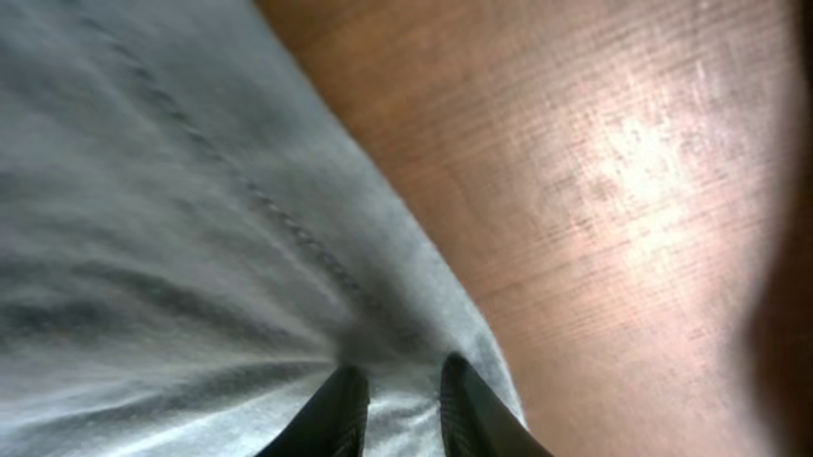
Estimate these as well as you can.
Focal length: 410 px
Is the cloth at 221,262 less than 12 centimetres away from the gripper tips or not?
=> yep
